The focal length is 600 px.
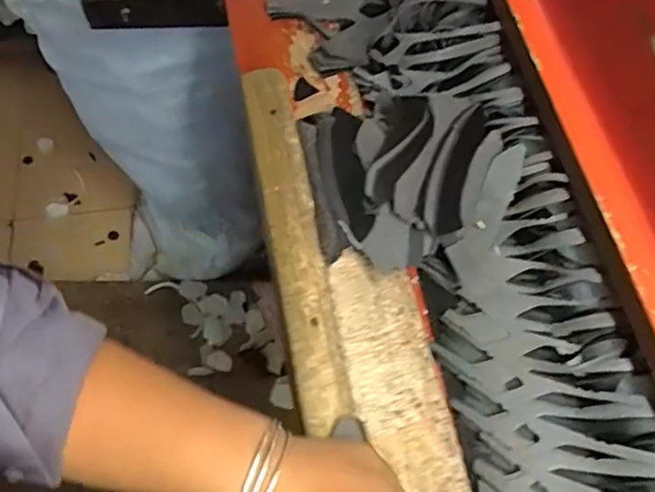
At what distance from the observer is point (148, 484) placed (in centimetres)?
33.2

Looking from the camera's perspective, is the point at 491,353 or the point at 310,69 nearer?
the point at 491,353

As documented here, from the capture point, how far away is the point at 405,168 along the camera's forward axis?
1.635 feet

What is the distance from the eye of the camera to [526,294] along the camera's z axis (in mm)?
509

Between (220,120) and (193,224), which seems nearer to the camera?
(220,120)

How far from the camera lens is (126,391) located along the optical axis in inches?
13.20

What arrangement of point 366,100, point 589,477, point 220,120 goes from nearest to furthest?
point 589,477, point 366,100, point 220,120

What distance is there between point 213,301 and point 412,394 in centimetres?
105.9

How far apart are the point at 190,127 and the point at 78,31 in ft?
0.78

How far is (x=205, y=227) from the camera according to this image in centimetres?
132.5

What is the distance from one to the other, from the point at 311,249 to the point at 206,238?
924 mm

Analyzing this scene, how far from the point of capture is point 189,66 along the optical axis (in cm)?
91.5

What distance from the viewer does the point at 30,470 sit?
31.8 cm

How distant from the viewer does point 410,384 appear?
0.47 metres

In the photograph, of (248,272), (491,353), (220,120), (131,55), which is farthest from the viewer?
(248,272)

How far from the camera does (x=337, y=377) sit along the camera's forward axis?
16.88 inches

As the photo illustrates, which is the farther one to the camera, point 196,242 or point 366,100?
point 196,242

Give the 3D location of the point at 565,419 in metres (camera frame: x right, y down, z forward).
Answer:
(0.176, 0.128, 0.462)

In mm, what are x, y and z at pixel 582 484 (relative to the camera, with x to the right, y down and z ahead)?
(179, 168, 441)

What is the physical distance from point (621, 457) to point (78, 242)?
5.078ft

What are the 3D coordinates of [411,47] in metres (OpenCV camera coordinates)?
(0.079, -0.187, 0.578)

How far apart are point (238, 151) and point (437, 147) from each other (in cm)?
65.5

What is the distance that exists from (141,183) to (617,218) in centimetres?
104.0
